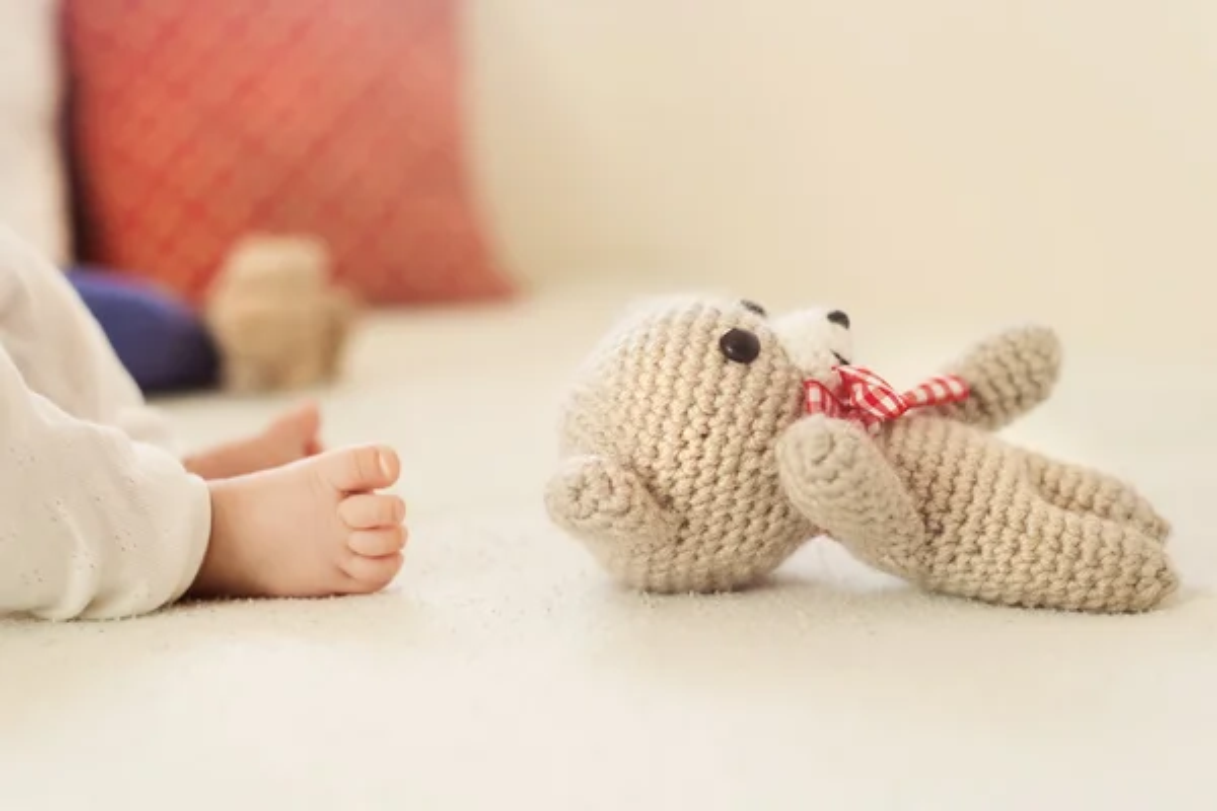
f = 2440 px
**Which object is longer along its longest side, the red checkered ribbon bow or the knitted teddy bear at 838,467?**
knitted teddy bear

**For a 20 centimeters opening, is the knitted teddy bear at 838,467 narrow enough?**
yes

